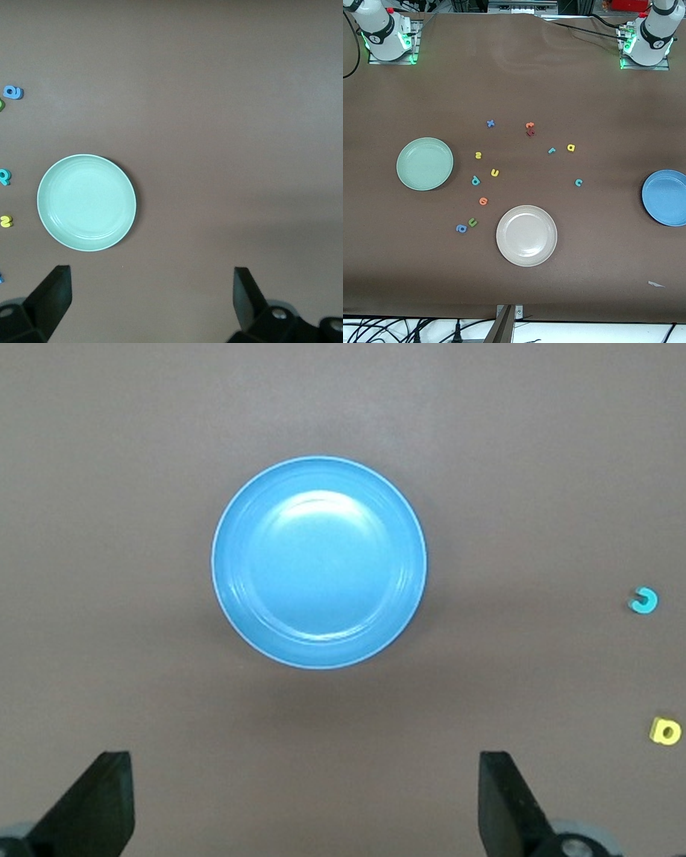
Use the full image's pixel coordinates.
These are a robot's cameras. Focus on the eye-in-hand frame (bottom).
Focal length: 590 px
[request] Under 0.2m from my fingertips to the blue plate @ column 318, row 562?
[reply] no
